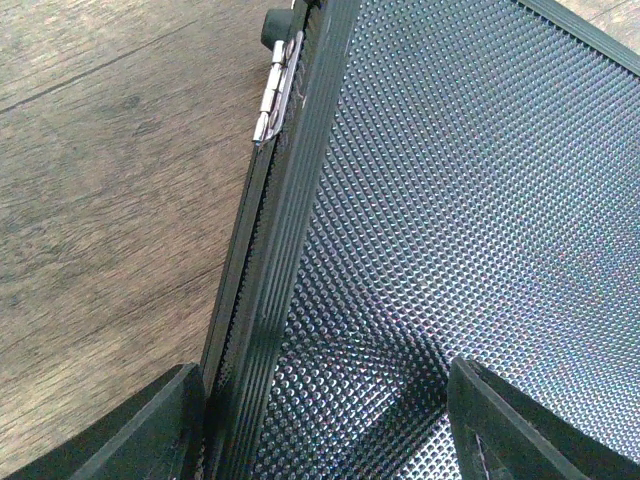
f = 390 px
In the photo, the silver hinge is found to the left of the gripper.
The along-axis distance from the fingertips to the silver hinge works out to 5.2 cm.
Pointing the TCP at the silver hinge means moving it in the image up.
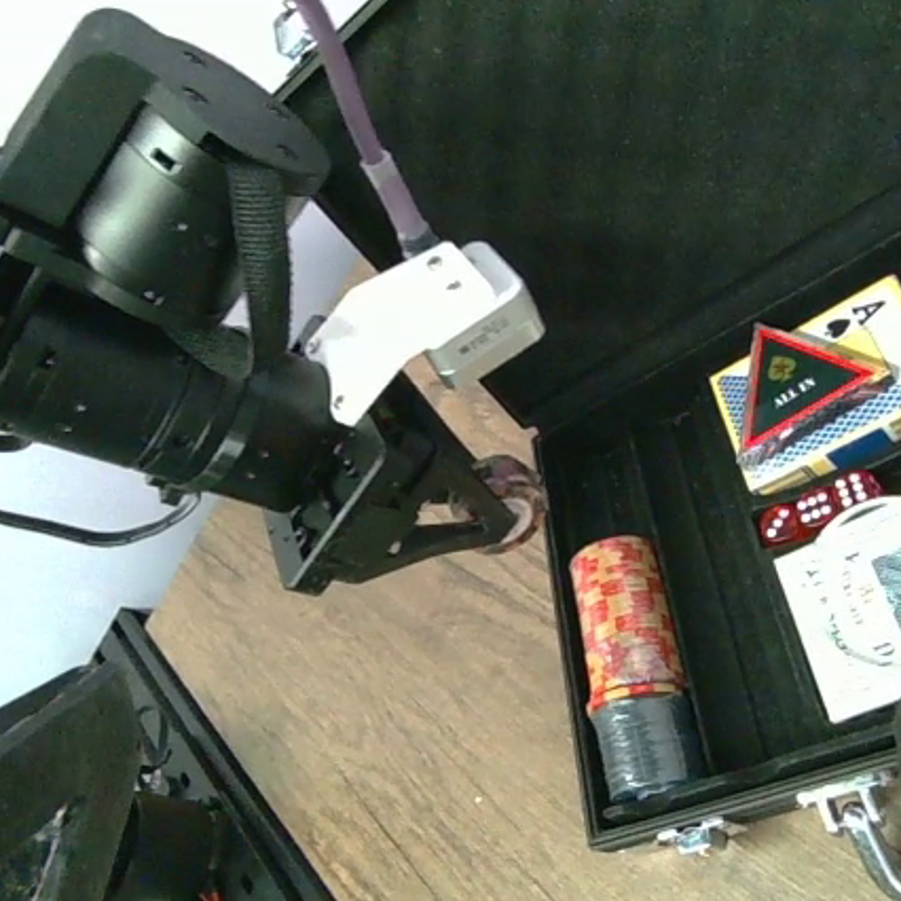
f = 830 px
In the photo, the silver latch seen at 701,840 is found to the right of the gripper.
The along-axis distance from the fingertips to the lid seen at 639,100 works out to 30.0 cm.
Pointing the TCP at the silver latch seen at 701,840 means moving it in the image down.
